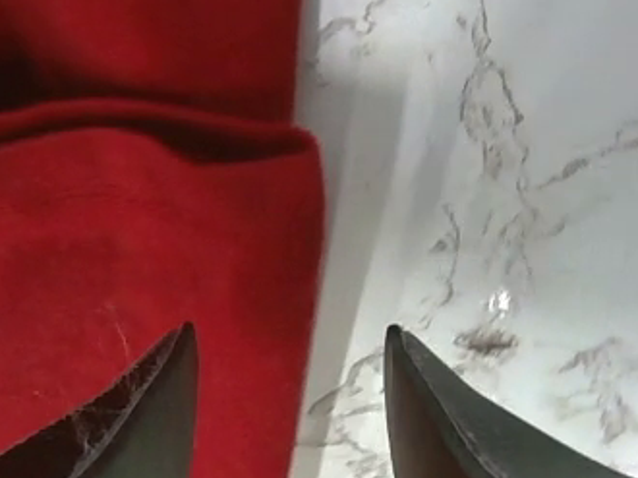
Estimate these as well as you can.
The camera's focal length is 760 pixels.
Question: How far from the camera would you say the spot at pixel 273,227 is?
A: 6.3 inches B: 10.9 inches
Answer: A

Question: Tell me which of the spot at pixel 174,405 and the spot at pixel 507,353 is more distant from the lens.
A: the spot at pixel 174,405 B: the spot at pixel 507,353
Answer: B

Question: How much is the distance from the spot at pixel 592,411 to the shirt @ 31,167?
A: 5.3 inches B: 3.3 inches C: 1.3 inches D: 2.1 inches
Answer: A

